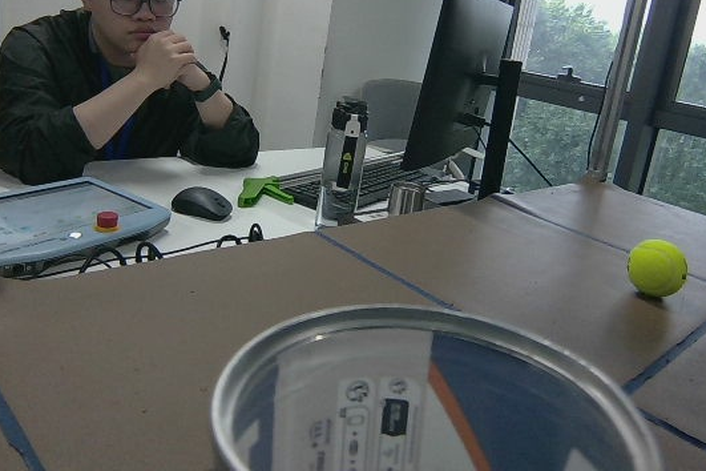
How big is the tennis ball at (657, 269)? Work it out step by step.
True size ≈ 6.5 cm
Edges: (657, 240), (657, 296)
Apparent size = 296 - 240 = 56 px
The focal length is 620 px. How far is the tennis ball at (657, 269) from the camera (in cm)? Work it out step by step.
Depth = focal length × true size / apparent size = 620 × 6.5 / 56 = 72.0 cm
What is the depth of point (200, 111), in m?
1.293
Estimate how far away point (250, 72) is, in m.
2.705
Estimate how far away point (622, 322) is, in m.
0.663
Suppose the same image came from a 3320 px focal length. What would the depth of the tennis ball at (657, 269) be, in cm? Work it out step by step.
Depth = focal length × true size / apparent size = 3320 × 6.5 / 56 = 385.4 cm
